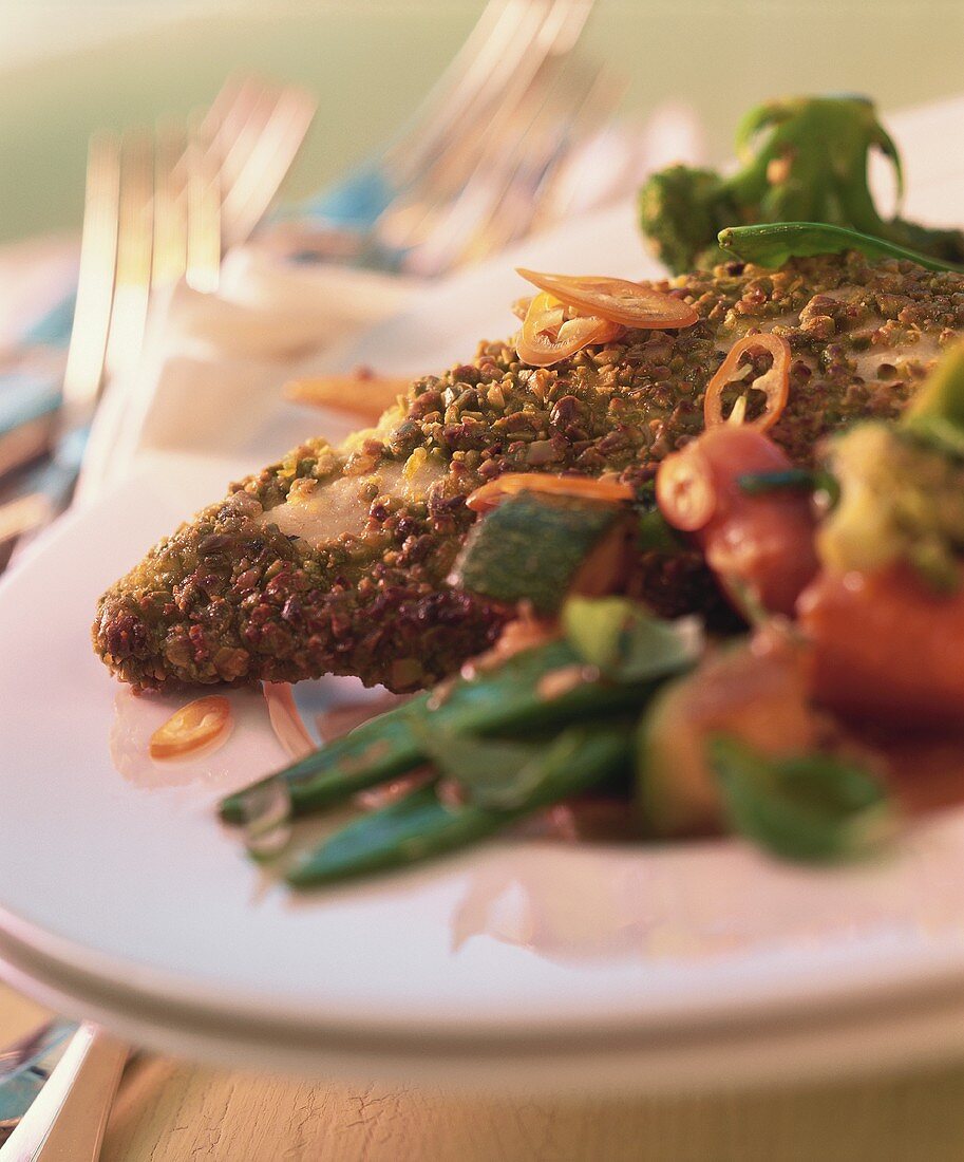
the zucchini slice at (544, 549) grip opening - 1.6 centimetres
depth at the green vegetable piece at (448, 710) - 23.8 centimetres
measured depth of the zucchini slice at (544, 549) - 25.0 centimetres
